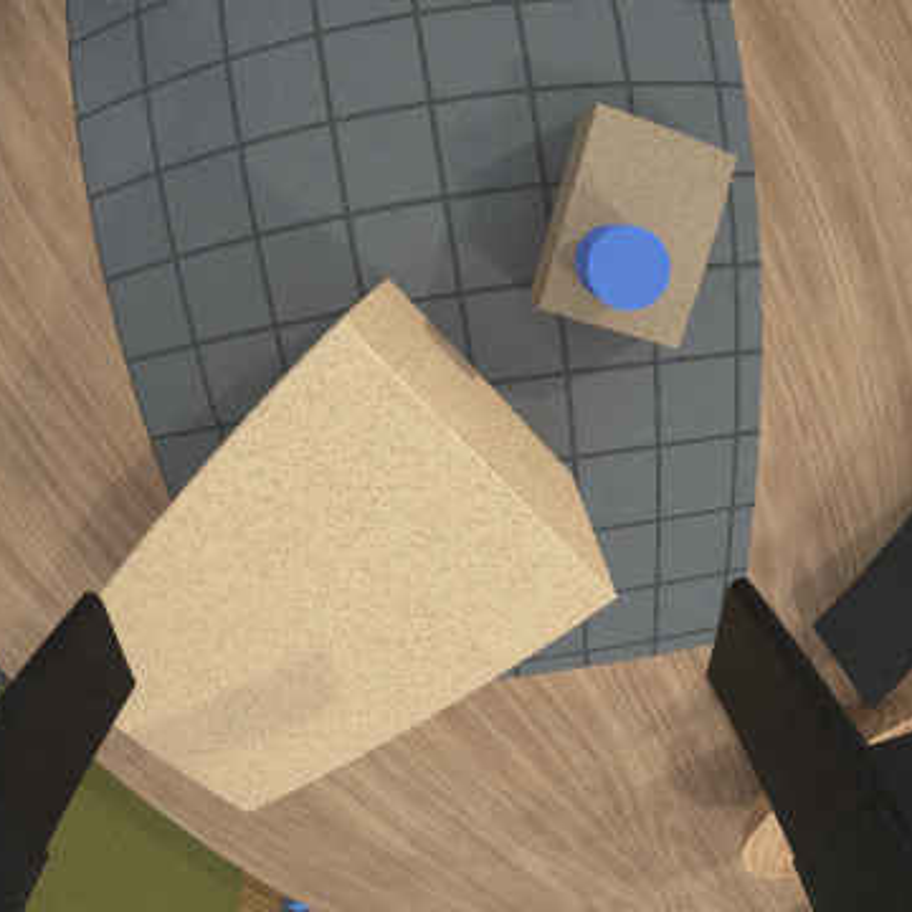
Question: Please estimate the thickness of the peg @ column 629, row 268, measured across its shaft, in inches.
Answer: 0.9

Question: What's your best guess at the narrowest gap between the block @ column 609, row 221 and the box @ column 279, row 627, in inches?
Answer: 1.2

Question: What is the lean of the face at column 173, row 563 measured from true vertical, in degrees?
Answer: 90

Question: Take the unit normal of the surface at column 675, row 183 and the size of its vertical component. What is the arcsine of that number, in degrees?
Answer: 90

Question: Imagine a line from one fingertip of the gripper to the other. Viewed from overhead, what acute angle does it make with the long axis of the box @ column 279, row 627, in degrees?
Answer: 41

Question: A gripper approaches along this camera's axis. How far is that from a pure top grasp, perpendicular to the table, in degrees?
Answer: 24

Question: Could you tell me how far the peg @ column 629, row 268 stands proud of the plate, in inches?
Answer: 0.7

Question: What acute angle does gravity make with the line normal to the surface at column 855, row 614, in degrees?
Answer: 90

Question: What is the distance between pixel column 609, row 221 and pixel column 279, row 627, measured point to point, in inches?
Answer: 5.6

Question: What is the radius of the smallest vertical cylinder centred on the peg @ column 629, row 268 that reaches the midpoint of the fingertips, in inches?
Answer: 2.9

